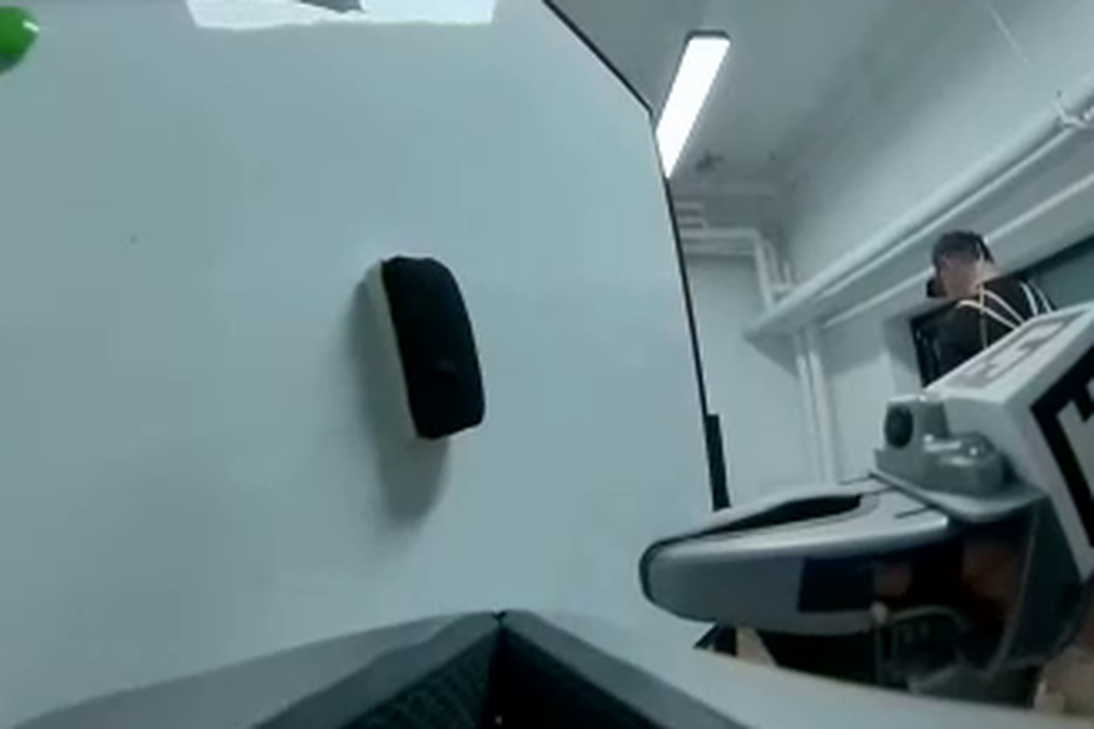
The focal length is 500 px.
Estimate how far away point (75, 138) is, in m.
0.186
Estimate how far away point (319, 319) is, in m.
0.273
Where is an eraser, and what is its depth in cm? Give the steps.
Location: (433, 342)
Endpoints: (416, 258), (454, 431)
Span in the image = √((454 - 416)² + (431 - 258)²) = 177 px
Physical span ≈ 10.5 cm
Distance = focal length · physical span / span in the image = 500 · 10.5 / 177 = 29.7 cm
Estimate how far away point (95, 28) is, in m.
0.193
